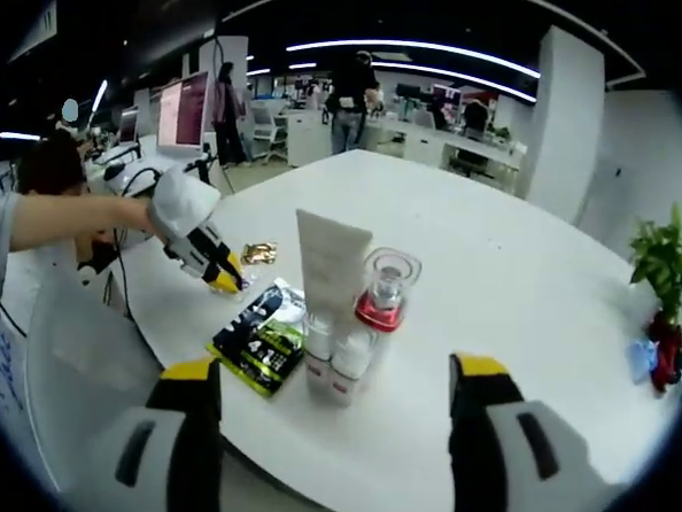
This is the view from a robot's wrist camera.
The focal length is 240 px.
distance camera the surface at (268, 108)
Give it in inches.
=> 107.6 inches.
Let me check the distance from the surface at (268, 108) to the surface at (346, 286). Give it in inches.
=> 134.0 inches.
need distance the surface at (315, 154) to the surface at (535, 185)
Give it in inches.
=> 100.3 inches.
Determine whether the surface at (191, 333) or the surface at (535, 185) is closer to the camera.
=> The surface at (191, 333).
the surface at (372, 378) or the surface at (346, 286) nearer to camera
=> The surface at (346, 286).
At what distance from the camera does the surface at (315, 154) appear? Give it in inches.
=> 109.2 inches.
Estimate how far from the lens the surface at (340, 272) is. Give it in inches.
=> 6.9 inches.
